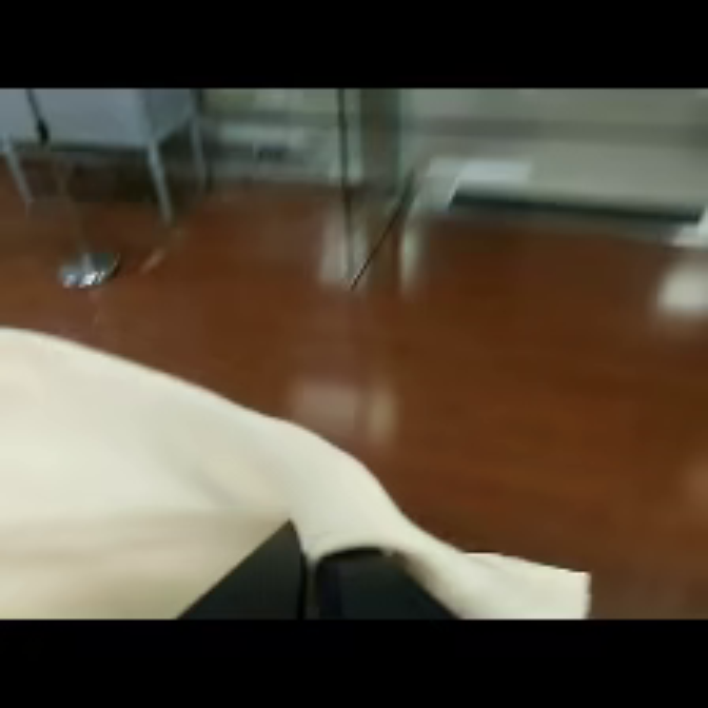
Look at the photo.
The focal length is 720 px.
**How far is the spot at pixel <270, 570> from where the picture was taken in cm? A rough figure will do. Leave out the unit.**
15

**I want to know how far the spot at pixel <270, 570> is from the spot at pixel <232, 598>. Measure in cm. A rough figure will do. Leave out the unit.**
2

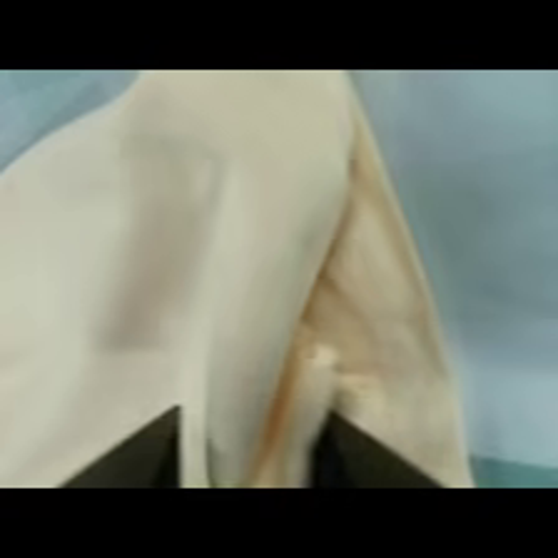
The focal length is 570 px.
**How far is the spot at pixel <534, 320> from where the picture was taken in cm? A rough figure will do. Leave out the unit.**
15

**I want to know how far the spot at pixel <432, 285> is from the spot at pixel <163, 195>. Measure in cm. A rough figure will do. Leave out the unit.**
8

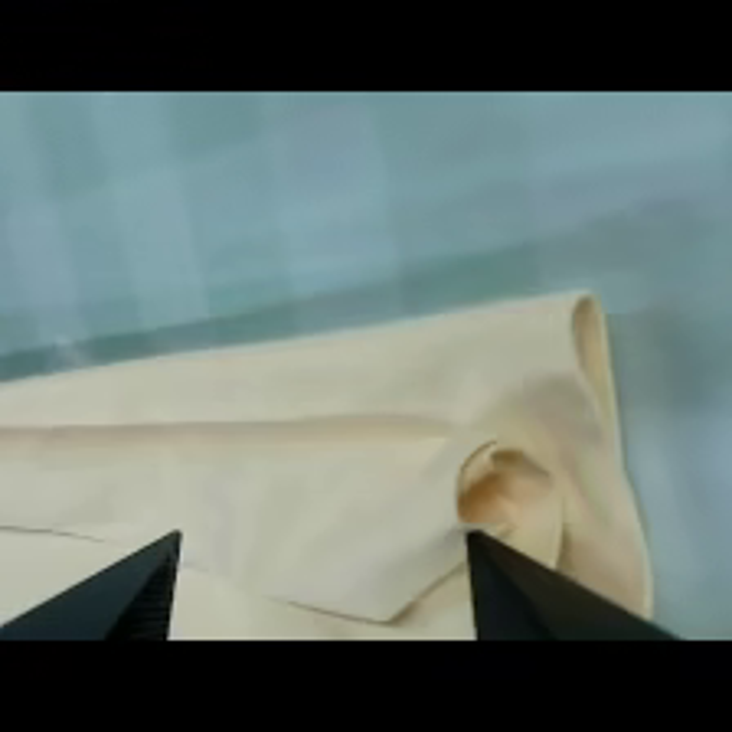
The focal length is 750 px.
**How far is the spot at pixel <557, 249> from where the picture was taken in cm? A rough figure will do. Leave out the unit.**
18

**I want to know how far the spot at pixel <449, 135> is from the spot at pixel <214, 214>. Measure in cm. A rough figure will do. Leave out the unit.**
9

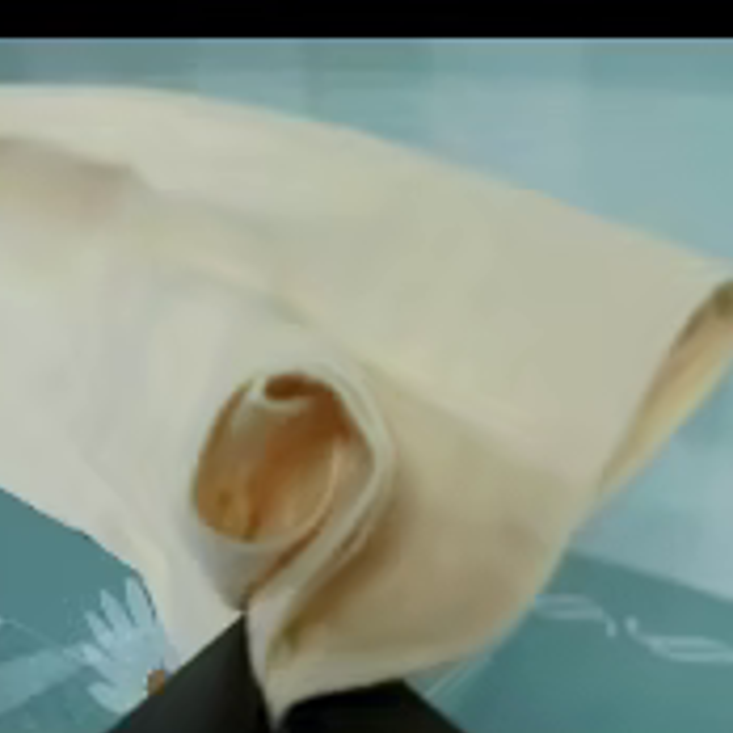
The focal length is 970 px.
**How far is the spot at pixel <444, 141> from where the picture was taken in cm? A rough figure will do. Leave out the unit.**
25

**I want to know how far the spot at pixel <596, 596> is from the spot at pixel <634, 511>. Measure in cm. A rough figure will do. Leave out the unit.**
3

